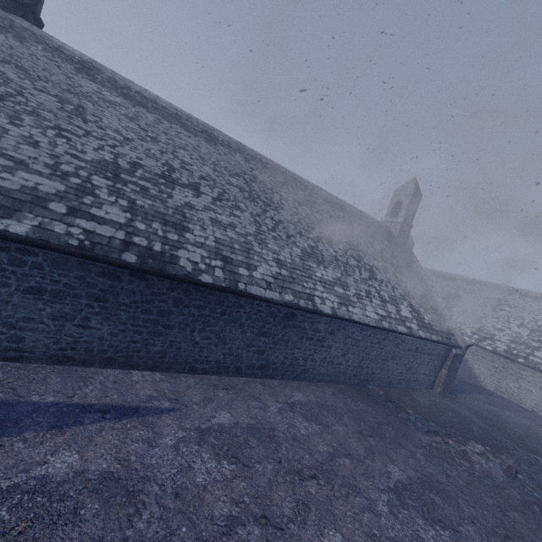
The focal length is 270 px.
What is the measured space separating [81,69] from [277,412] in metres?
13.9

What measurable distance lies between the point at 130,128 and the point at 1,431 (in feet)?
31.1

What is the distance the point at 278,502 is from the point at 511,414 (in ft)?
61.0

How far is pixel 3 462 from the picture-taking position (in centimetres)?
405

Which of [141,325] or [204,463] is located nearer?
[204,463]

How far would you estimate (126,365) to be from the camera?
7352 mm

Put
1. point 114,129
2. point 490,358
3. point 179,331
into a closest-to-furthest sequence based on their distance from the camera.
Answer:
point 179,331
point 114,129
point 490,358

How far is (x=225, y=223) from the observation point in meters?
9.63

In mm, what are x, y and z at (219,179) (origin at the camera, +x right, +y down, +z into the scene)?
(-2102, -3769, 11117)

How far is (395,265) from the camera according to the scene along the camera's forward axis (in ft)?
54.6

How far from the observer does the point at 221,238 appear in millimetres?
9078

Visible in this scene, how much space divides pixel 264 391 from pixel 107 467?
4982mm

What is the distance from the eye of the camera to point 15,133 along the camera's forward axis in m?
6.97

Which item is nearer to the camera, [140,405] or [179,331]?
[140,405]

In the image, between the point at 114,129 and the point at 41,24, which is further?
the point at 41,24

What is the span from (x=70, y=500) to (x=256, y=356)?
591 centimetres

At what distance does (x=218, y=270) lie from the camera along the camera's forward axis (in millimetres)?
8219

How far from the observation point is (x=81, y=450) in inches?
184

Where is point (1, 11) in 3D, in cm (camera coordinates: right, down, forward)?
(-909, -875, 913)

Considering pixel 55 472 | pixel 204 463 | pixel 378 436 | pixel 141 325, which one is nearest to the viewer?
pixel 55 472

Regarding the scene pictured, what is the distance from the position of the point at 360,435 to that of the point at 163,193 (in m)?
9.69

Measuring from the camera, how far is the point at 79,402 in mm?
5680

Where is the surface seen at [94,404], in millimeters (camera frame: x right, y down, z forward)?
(-3767, 2845, 5781)
